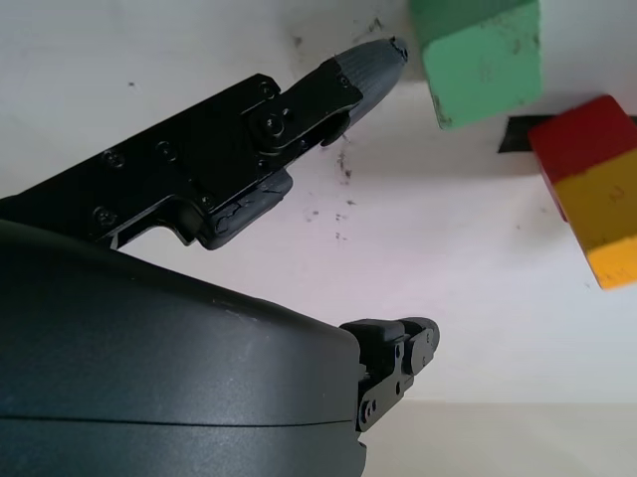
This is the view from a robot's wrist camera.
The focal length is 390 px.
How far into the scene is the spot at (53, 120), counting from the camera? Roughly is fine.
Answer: 25 cm
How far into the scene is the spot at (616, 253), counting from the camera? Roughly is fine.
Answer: 19 cm
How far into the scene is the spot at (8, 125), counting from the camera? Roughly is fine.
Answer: 26 cm
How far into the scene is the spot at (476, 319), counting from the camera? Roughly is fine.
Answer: 41 cm
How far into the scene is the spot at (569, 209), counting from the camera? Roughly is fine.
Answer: 21 cm
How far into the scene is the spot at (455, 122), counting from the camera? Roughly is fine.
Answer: 19 cm
